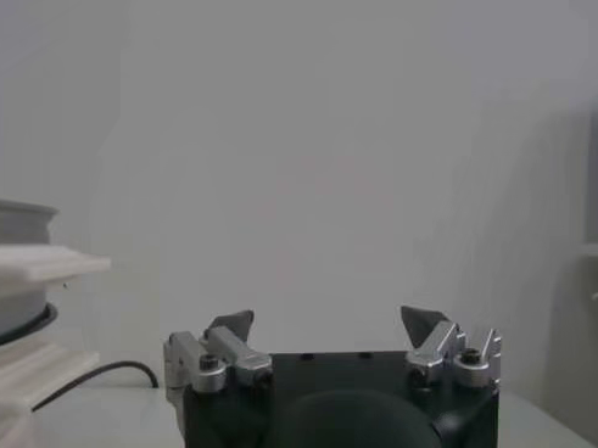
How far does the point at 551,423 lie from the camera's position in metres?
0.466

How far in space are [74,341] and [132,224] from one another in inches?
6.77

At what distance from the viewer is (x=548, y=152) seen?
2.019ft

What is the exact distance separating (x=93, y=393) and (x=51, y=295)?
14.1 cm

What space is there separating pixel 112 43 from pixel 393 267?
1.639 feet

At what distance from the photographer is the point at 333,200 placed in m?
0.580

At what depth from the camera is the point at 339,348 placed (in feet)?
1.882

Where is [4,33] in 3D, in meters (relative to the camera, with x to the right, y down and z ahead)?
(-0.384, -0.249, 0.543)

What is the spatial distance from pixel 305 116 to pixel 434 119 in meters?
0.196

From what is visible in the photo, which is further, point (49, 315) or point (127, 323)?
point (127, 323)

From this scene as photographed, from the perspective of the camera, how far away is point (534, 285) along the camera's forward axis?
60.6 cm

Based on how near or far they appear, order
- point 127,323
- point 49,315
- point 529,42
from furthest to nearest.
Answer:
point 529,42 > point 127,323 > point 49,315

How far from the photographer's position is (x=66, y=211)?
547 mm

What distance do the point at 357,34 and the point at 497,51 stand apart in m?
0.225

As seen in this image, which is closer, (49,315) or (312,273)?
(49,315)

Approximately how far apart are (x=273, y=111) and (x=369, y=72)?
0.508 ft

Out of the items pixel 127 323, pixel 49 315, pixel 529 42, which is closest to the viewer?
pixel 49 315

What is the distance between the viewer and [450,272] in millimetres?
594

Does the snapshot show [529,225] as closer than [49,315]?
No

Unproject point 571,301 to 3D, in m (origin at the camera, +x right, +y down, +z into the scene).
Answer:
(0.435, 0.123, 0.611)

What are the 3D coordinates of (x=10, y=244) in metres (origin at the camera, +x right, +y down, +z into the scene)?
(-0.152, 0.011, 0.218)

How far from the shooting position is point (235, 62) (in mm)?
571

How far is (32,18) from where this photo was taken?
1.793 ft
